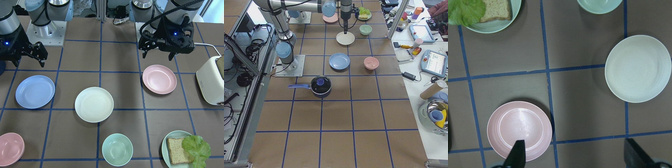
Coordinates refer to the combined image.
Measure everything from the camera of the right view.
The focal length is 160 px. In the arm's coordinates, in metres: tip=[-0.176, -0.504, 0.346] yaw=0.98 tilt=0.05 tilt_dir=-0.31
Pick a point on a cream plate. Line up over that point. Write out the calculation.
Cream plate: pixel (638, 68)
Going straight down, the gripper lands at: (563, 85)
Offset right in the image ≈ 0.232 m
Offset up in the image ≈ 0.049 m
Image right, in the arm's axes = (cos(yaw), sin(yaw)) = (cos(0.98), sin(0.98)) = (0.557, 0.830)
Image up, in the arm's axes = (-sin(yaw), cos(yaw)) = (-0.830, 0.557)
Move = offset right * image right + offset up * image up = 0.232 * (0.557, 0.830) + 0.049 * (-0.830, 0.557) = (0.089, 0.220) m
New position = tip + move = (-0.176, -0.504) + (0.089, 0.220) = (-0.087, -0.284) m
Distance to move = sqrt(0.089^2 + 0.220^2) = 0.237 m
Lined up before moving (within 0.02 m)? 0.237 >= 0.02, so no
